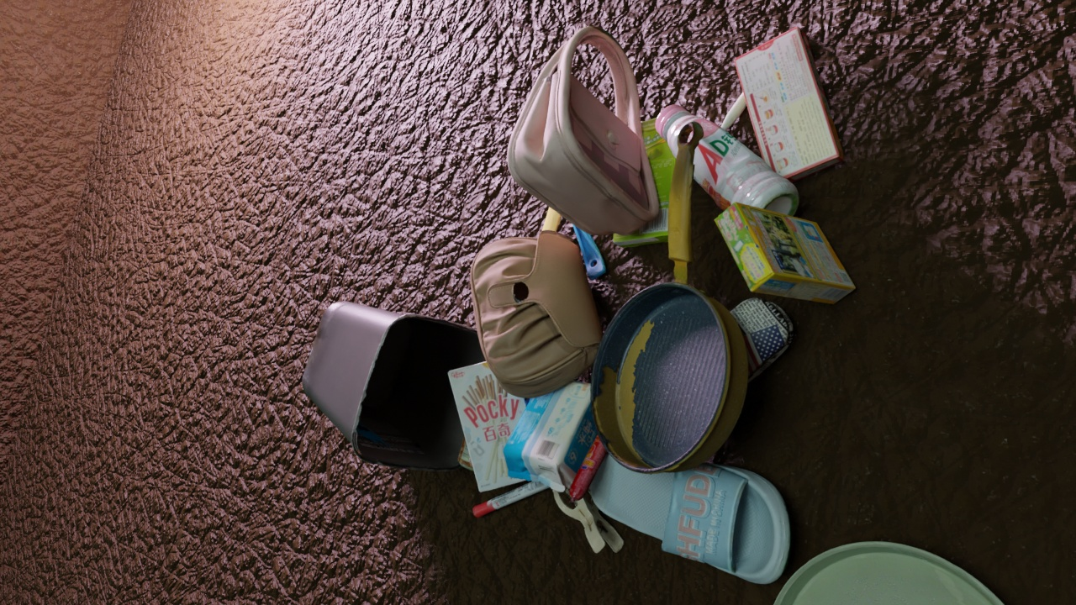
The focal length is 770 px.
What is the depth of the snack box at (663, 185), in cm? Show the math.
Edge pixels: (654, 119), (621, 246)
Physical span parallel to the image plane ≈ 16.2 cm
Span in pixels = √((654 - 621)² + (246 - 119)²) = 131 px
Distance = focal length × physical span / span in pixels = 770 × 16.2 / 131 = 95.2 cm
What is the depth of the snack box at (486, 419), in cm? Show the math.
Edge pixels: (480, 362), (508, 485)
Physical span parallel to the image plane ≈ 15.8 cm
Span in pixels = √((508 - 480)² + (485 - 362)²) = 126 px
Distance = focal length × physical span / span in pixels = 770 × 15.8 / 126 = 96.6 cm
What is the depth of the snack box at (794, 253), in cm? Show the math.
Edge pixels: (715, 218), (855, 288)
Physical span parallel to the image plane ≈ 15.2 cm
Span in pixels = √((855 - 715)² + (288 - 218)²) = 157 px
Distance = focal length × physical span / span in pixels = 770 × 15.2 / 157 = 74.5 cm
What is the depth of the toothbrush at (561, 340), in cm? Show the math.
Edge pixels: (552, 266), (552, 391)
Physical span parallel to the image plane ≈ 16.1 cm
Span in pixels = 391 - 266 = 125 px
Distance = focal length × physical span / span in pixels = 770 × 16.1 / 125 = 99.2 cm
